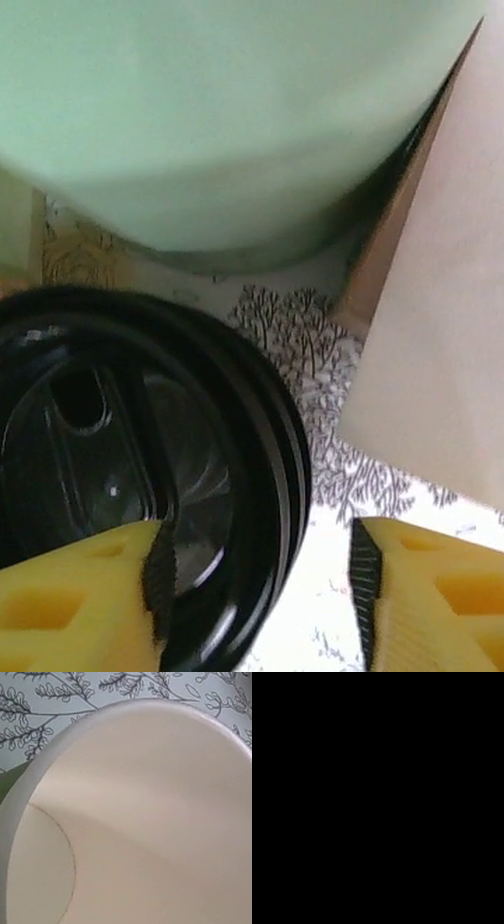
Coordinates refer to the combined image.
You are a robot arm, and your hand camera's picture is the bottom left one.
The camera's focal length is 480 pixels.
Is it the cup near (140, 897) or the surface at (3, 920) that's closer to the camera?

The surface at (3, 920).

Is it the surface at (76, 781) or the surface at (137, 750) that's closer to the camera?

The surface at (137, 750).

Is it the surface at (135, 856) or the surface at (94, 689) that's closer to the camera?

The surface at (135, 856).

